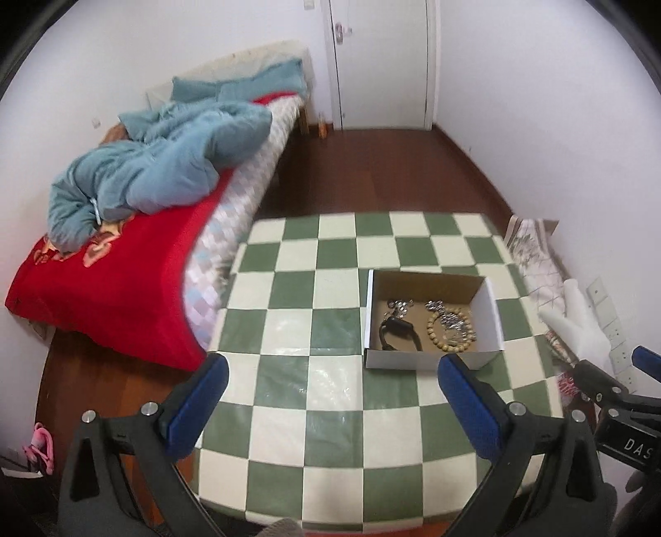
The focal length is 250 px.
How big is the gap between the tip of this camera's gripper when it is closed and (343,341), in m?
0.245

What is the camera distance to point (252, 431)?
0.290 meters

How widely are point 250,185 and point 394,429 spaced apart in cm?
70.1

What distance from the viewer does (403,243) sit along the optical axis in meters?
0.480

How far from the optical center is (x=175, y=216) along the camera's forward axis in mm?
527

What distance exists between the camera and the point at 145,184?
496mm

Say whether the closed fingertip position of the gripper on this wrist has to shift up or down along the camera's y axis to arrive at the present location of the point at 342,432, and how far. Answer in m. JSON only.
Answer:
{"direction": "down", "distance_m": 0.162}

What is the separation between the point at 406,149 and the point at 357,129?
61.6 cm

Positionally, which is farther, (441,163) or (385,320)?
(441,163)

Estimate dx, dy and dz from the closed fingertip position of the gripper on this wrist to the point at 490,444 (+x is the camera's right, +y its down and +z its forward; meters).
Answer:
(0.054, 0.021, -0.071)

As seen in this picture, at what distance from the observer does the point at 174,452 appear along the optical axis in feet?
0.188

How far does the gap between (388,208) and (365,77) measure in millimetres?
1425

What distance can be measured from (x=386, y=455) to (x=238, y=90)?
2282 mm

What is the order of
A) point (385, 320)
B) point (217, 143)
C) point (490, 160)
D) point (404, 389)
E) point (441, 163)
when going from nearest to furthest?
point (404, 389) → point (385, 320) → point (217, 143) → point (490, 160) → point (441, 163)

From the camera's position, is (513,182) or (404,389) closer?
(404,389)

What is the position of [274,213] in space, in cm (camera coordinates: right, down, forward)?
(-31.8, -36.5, 132.0)

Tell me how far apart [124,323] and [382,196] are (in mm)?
1327

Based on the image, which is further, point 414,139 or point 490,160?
point 414,139

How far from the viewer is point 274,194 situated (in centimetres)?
144.2

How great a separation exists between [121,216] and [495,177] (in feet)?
5.984

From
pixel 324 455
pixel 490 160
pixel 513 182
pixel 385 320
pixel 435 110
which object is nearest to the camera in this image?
pixel 324 455

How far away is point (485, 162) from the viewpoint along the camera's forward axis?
127.7 centimetres

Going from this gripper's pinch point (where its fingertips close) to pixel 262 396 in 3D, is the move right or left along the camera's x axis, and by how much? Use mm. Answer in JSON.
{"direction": "left", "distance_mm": 99}

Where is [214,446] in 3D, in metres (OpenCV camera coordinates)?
(-0.168, 0.235, 0.273)

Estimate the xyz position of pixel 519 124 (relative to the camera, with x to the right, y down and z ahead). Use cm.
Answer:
(94.0, -78.6, 82.5)

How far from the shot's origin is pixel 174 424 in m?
0.062

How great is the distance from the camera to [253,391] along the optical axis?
32.7cm
